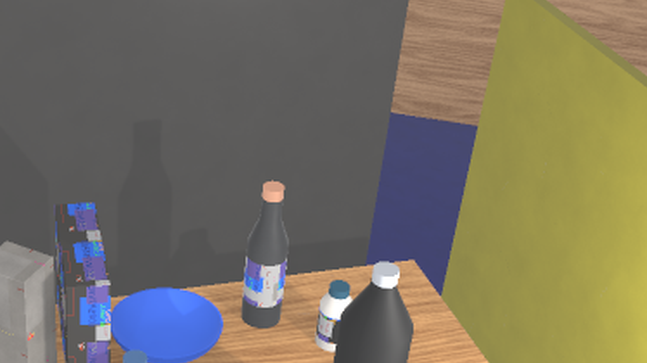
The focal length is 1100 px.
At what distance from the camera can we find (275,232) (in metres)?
1.562

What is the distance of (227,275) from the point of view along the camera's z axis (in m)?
1.961

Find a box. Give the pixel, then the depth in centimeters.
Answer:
[18,318], 137.7 centimeters

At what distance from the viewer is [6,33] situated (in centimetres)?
158.6

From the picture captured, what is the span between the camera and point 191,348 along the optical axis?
1.570 meters

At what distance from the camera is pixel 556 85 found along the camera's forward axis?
154.3 cm

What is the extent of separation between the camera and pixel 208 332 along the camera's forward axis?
158.7 centimetres

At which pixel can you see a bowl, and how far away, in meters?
[166,325], 1.608 meters

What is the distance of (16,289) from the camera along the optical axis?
1354 mm
